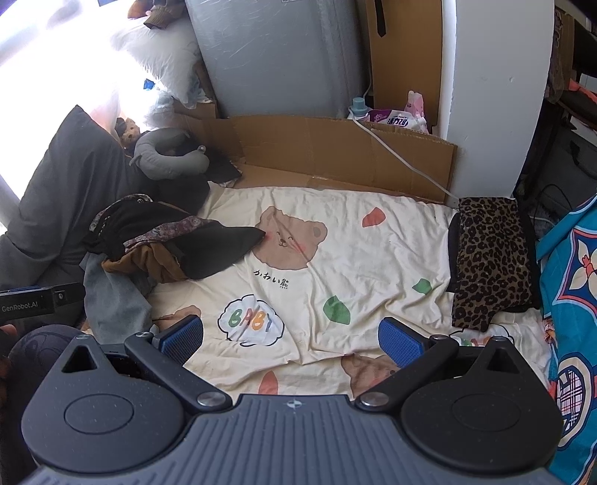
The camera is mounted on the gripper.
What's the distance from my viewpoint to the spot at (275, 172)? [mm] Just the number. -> 979
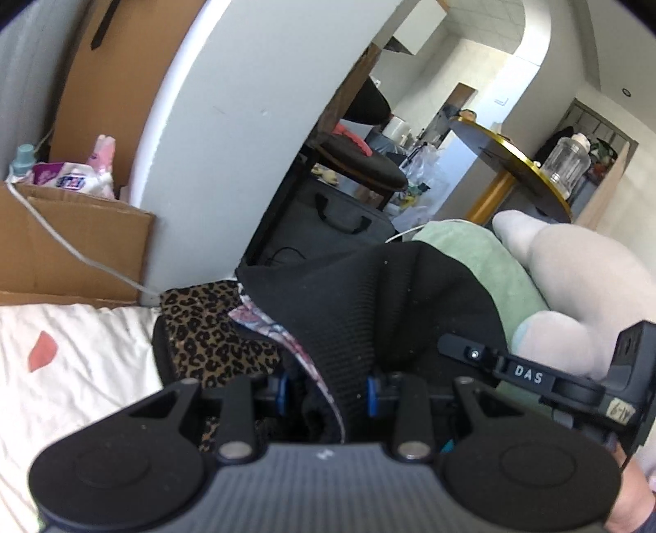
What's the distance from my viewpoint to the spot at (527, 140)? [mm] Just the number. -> 1881
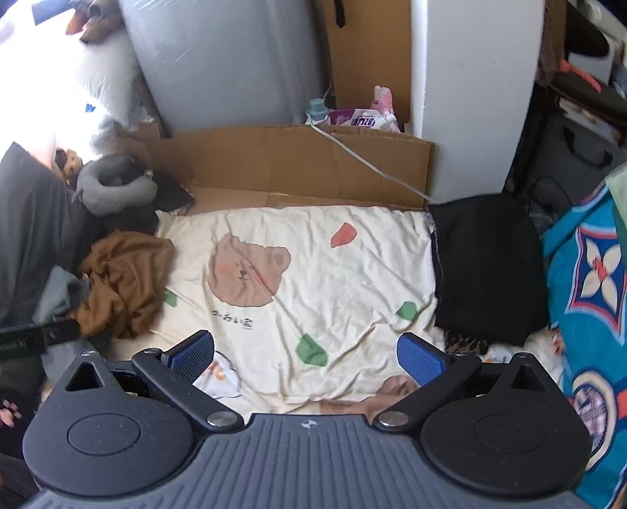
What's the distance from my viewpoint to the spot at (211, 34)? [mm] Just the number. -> 506
